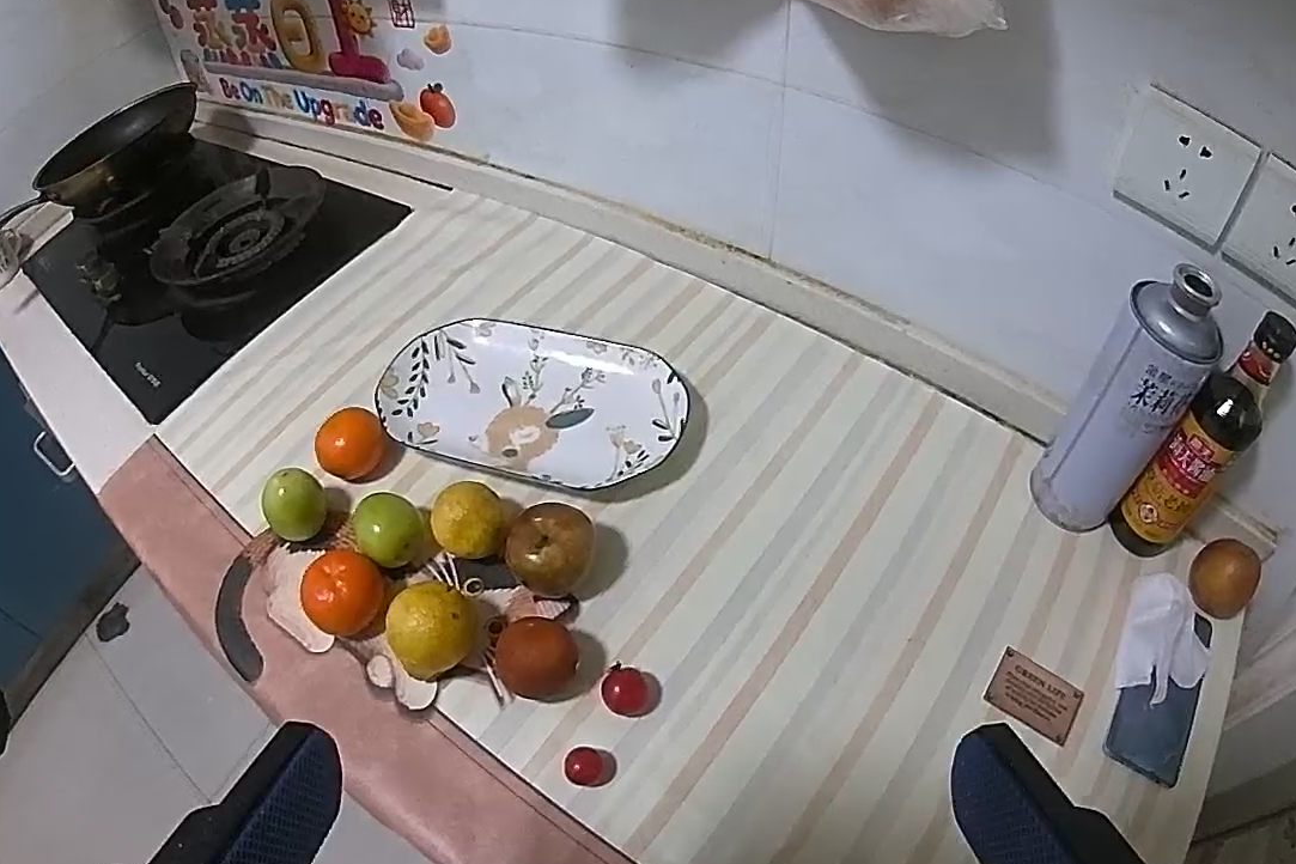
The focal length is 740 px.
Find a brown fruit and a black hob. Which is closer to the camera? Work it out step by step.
Brown fruit: pixel (533, 657), depth ≈ 47.3 cm
Black hob: pixel (187, 263), depth ≈ 77.4 cm
Depths: 47.3 < 77.4
Closer: brown fruit
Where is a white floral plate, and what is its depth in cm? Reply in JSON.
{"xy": [560, 409], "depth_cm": 62.9}
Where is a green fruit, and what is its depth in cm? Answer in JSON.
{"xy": [293, 500], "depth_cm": 54.0}
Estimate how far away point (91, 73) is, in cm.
89.2
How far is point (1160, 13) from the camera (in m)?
0.288
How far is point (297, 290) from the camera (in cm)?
75.9
